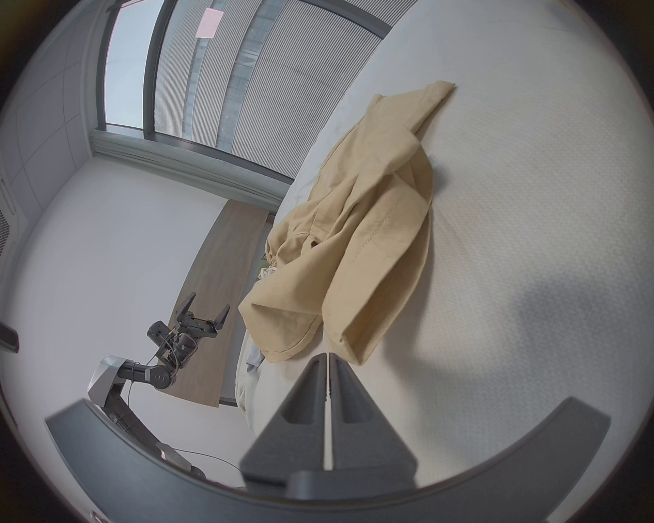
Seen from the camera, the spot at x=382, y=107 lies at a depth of 221 mm.
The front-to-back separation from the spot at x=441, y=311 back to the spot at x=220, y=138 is 1167 mm.
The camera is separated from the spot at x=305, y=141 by 1314 mm.
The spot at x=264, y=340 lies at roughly 218 mm from the camera.
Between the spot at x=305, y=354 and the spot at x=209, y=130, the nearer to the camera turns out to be the spot at x=305, y=354.
